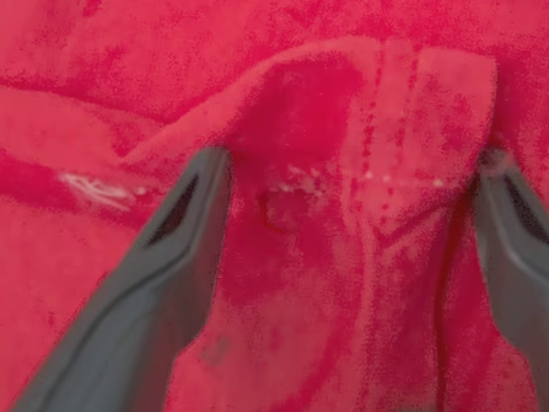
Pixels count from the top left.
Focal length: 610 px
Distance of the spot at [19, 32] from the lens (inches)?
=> Roughly 5.7 in.
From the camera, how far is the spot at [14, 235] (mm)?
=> Roughly 135 mm.
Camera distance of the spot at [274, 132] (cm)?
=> Roughly 10.9 cm.
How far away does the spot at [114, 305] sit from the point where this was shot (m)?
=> Roughly 0.079 m.
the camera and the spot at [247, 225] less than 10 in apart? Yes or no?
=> Yes.
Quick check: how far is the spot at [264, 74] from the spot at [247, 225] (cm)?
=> Roughly 2.9 cm.
